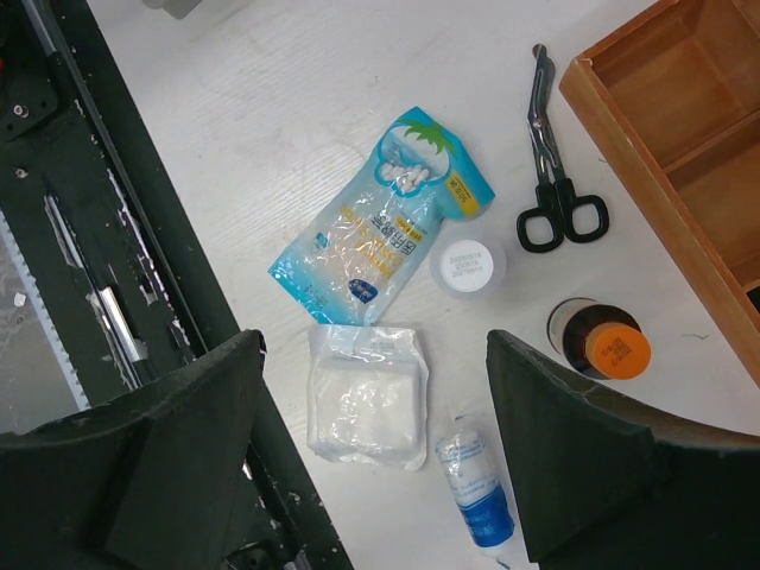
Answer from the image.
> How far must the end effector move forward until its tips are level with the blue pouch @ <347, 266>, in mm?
156 millimetres
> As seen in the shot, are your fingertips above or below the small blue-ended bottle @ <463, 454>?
Above
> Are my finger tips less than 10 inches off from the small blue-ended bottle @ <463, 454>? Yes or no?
Yes
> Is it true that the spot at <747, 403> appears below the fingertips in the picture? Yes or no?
Yes
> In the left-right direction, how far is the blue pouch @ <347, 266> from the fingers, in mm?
Left 23 millimetres
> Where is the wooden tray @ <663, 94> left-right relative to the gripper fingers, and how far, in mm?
Right 196 millimetres
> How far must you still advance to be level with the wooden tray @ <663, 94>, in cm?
21.8 centimetres
